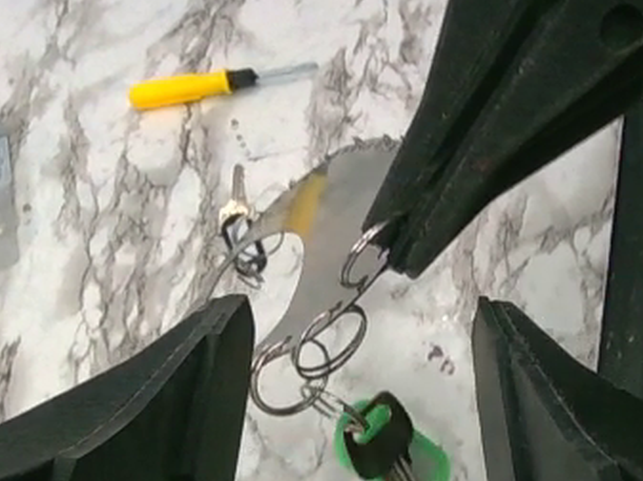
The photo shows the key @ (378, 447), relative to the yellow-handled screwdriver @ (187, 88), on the right.
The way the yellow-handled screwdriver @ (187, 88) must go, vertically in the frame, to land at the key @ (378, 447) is down.
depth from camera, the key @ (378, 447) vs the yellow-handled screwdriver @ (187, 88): closer
